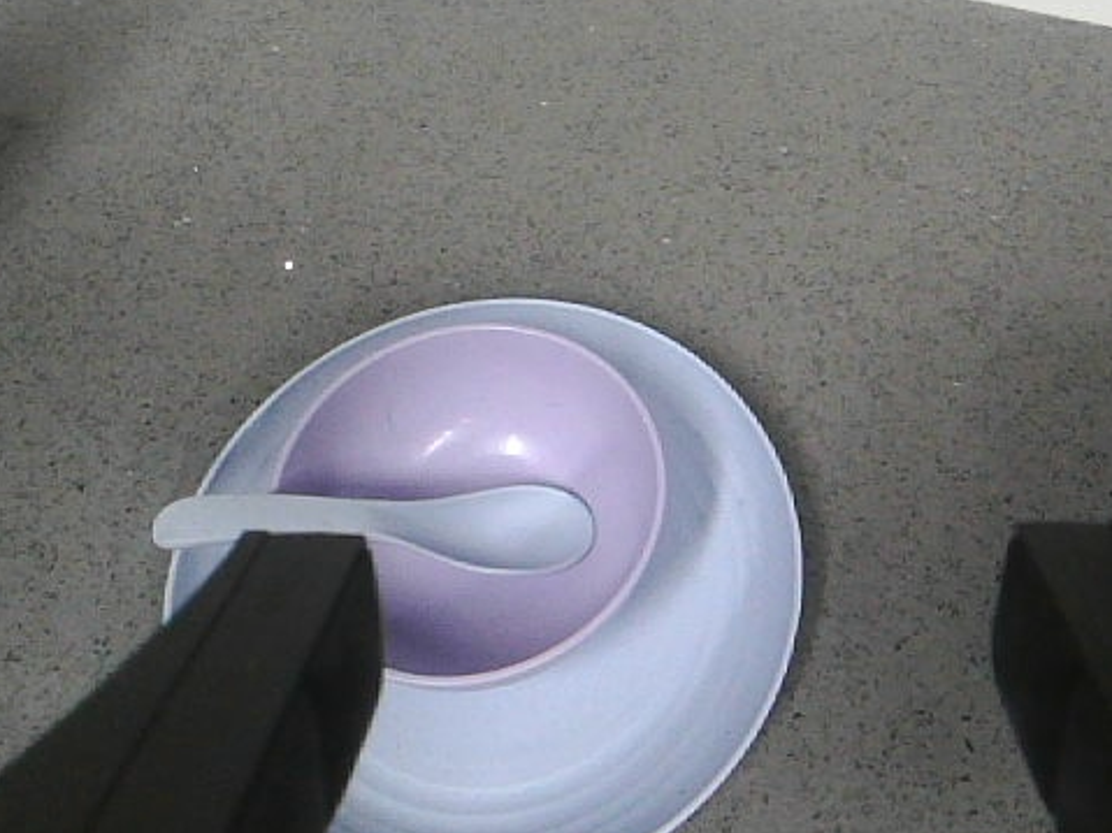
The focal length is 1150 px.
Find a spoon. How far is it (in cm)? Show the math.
Position in the image: (525, 530)
Edge pixels: (154, 529), (593, 529)
Span in the image = 593 - 154 = 439 px
Actual span ≈ 14.6 cm
Distance = focal length * actual span / span in the image = 1150 * 14.6 / 439 = 38.2 cm
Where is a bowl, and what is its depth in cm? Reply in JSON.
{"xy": [453, 409], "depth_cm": 43.5}
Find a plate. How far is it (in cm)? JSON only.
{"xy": [525, 785], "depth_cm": 37.8}
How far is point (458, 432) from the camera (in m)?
0.44
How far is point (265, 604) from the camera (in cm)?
9.3
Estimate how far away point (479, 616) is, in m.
0.40
